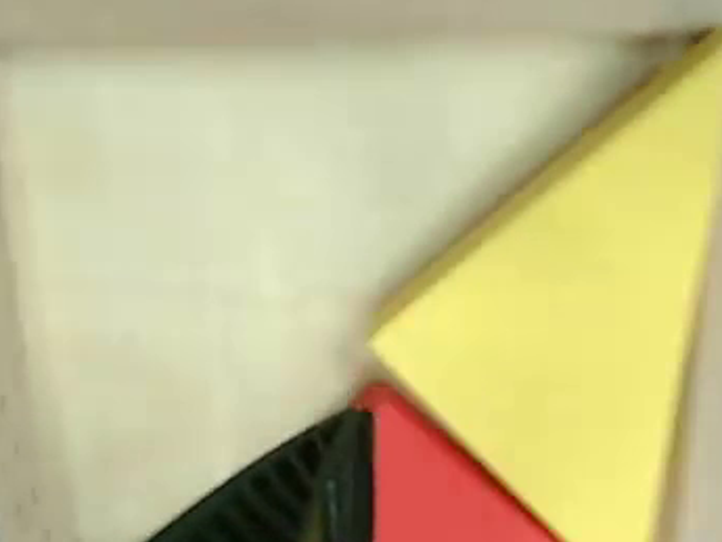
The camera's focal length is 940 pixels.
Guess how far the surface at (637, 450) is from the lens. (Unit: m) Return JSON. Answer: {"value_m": 0.150}
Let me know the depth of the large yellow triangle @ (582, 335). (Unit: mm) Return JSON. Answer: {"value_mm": 143}
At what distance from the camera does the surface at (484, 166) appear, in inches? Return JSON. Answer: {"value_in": 5.6}
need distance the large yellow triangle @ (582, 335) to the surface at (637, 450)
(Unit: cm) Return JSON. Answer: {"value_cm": 2.3}
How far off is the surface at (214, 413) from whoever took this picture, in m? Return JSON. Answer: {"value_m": 0.155}
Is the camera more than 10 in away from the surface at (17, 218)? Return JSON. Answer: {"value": false}
